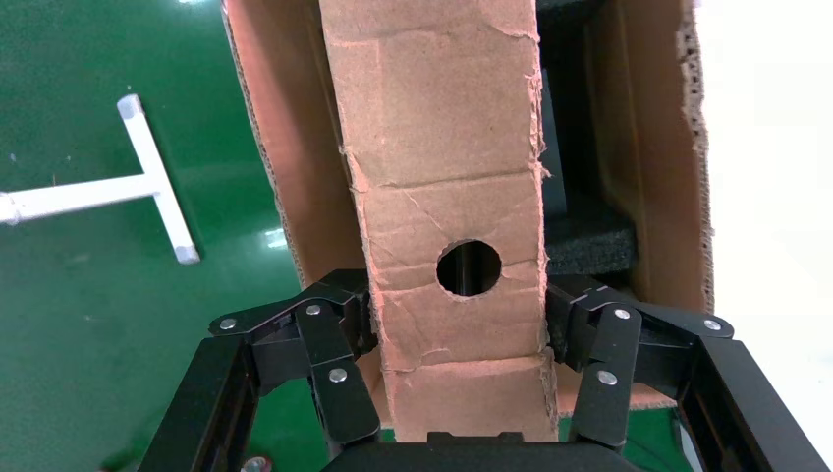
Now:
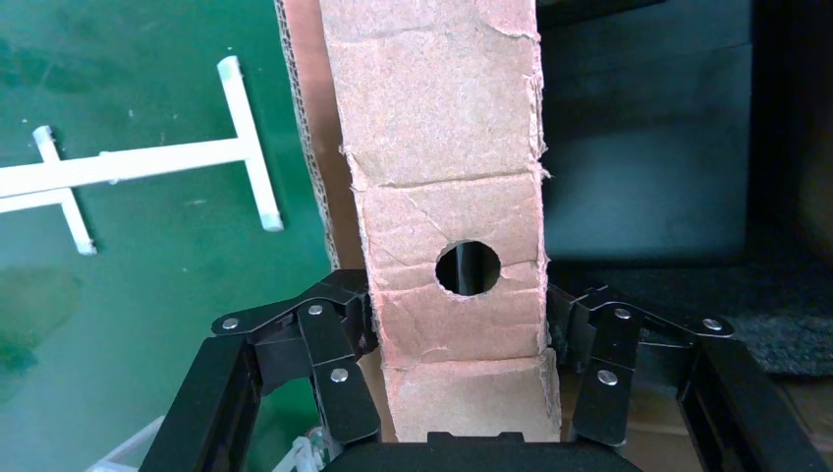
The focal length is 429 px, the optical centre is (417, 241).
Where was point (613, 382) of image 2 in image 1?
on the gripper
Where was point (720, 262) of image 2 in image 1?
[550, 219]
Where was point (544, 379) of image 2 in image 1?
moved
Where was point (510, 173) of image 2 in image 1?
moved
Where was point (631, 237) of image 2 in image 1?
hidden
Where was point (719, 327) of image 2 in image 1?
on the gripper
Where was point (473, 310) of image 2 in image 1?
moved
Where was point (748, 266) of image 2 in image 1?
[565, 218]
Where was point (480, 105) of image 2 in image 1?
moved
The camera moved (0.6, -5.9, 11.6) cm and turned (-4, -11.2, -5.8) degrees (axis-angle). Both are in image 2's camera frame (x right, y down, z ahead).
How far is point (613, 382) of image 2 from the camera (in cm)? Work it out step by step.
Match in image 1: it moves with the camera, so can't triangulate
Estimated depth ≈ 9.1 cm
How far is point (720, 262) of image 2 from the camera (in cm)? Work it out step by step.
Match in image 1: (550, 219)
Lens distortion: small
Without the rotation = (550, 219) rotated by (4, 11.2, 5.8) degrees = (653, 205)
Shift in x = 653 − 720 = -67 px
Pixels from centre = 653 − 417 = 236 px
Depth = (focal length × move right − pixels from centre × move ahead) / shift = (429 × 0.6 − 236 × 11.6) / (-67) = (257.4 − 2737.6) / (-67) = -2480.2 / (-67) = 37.0 cm
